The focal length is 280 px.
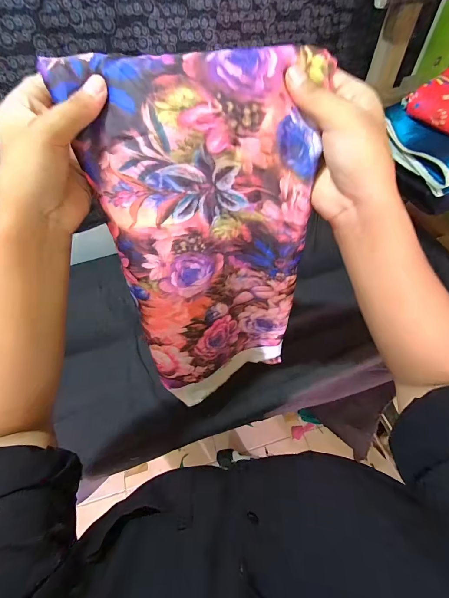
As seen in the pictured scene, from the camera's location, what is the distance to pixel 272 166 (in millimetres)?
223

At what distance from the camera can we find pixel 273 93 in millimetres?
199

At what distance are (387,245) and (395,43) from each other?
75.0 centimetres

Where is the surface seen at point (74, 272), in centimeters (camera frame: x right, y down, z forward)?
(-32.8, -5.7, 61.0)

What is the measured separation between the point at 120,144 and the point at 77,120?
2.9 cm

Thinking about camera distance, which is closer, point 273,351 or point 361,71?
point 273,351

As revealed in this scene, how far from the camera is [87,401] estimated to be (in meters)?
0.486

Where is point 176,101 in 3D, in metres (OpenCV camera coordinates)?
(-0.033, -0.137, 0.193)

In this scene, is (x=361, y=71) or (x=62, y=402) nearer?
(x=62, y=402)

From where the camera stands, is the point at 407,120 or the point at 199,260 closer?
the point at 199,260

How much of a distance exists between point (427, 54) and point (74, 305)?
1.133 meters

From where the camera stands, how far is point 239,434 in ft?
4.125

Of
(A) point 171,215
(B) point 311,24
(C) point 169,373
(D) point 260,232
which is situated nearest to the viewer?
(A) point 171,215

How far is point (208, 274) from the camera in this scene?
31.1 cm

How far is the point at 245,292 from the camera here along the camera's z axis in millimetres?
360

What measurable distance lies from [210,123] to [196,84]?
0.025m

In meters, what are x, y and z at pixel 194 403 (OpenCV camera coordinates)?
(-0.047, 0.161, 0.431)

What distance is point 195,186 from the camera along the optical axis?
0.238 metres

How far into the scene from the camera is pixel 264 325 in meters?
0.408

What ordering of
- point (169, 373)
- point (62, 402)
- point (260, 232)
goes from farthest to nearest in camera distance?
point (62, 402) > point (169, 373) > point (260, 232)

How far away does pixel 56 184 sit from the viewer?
7.58 inches

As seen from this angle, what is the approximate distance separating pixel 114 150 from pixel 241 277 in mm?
187

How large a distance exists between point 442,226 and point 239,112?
69.7 cm
